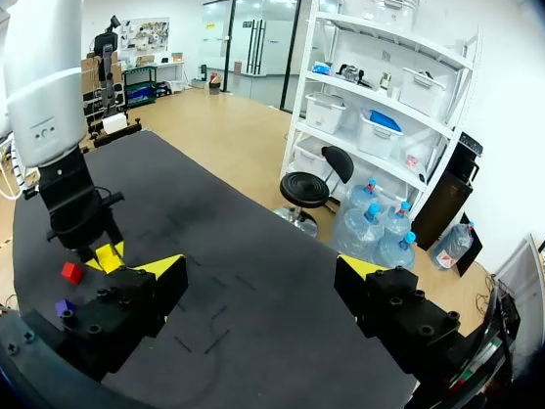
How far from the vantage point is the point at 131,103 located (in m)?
2.90

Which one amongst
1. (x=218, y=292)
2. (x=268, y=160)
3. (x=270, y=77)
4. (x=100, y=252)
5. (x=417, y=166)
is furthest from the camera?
(x=270, y=77)

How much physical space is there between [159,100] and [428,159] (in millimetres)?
4329

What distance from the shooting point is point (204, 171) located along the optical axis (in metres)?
0.57

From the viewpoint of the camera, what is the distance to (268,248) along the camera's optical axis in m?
0.42

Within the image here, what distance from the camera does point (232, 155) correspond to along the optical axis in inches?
82.02

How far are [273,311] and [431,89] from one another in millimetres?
1286

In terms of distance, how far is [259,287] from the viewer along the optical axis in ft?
1.17

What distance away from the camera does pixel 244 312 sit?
0.31 meters

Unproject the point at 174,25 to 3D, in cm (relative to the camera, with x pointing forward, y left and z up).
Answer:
(259.2, 195.7, 350.4)

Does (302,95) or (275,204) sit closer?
(302,95)

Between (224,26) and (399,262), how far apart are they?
451.7cm

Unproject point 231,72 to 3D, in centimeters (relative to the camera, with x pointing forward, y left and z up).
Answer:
(349.5, 82.5, 263.4)

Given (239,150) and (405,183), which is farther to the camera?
(239,150)

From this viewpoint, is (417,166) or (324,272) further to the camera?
(417,166)

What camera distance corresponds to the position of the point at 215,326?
286mm

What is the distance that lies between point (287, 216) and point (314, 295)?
111.3cm

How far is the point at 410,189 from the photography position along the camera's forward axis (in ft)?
4.52

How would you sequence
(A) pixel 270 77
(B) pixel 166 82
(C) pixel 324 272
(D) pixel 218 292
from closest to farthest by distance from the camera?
(D) pixel 218 292 → (C) pixel 324 272 → (A) pixel 270 77 → (B) pixel 166 82

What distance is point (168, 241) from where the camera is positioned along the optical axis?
38.8 centimetres

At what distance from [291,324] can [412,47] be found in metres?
1.73

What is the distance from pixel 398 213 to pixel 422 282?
2.145ft

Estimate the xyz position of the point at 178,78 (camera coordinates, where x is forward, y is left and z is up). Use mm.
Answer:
(3583, 2072, 2723)
